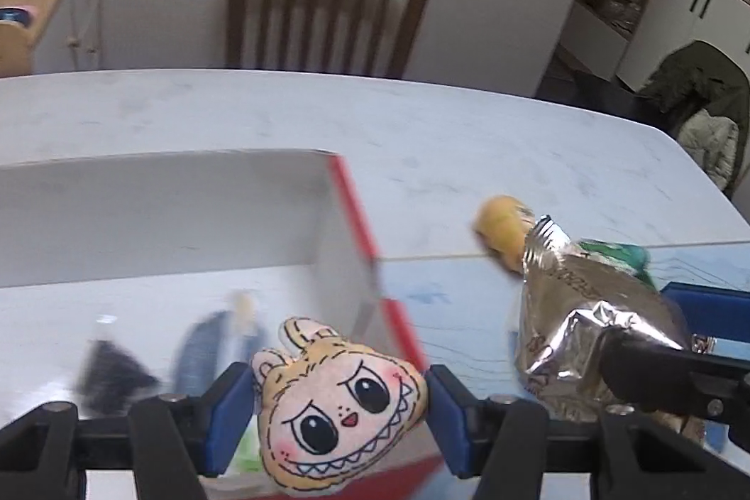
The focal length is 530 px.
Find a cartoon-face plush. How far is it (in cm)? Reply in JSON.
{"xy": [339, 404], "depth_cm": 13.2}
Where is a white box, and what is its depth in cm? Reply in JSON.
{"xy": [12, 259], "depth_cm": 32.2}
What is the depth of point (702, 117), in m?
1.30
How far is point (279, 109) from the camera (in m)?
0.56
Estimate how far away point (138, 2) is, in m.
1.06
